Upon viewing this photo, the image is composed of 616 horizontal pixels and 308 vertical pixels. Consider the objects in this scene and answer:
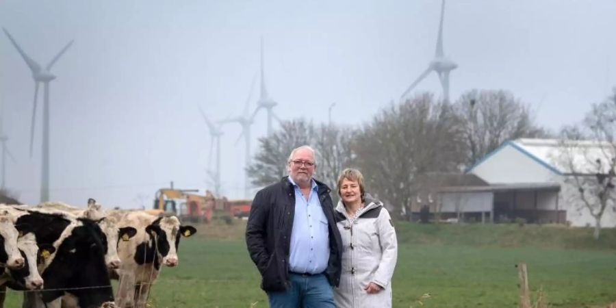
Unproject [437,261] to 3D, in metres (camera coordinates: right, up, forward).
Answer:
(6.44, -5.35, 50.88)

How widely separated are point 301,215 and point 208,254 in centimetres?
4327

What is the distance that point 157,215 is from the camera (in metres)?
18.5

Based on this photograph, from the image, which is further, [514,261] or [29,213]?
[514,261]

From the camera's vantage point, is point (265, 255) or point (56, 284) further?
point (56, 284)

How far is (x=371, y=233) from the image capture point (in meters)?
9.51

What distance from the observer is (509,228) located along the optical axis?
73.2m

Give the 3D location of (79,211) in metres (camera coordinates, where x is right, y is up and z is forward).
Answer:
(-3.78, -0.94, 16.83)

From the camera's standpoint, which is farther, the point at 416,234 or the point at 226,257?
the point at 416,234

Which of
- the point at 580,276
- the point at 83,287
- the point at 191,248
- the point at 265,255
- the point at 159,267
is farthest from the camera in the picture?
the point at 191,248

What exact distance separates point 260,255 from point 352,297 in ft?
3.19

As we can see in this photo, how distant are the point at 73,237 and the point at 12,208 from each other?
3.41 feet

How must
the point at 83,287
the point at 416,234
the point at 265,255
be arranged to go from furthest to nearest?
1. the point at 416,234
2. the point at 83,287
3. the point at 265,255

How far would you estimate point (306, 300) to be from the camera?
30.9 ft

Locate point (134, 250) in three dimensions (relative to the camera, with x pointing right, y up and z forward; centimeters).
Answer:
(-278, -155, 1633)

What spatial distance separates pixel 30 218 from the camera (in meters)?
13.4

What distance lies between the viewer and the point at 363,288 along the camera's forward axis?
947cm

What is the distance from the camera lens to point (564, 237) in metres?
69.7

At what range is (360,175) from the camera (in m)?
9.61

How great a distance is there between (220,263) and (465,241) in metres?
31.8

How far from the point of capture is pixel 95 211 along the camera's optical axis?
15977 millimetres

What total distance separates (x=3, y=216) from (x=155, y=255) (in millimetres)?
4444

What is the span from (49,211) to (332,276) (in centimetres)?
592
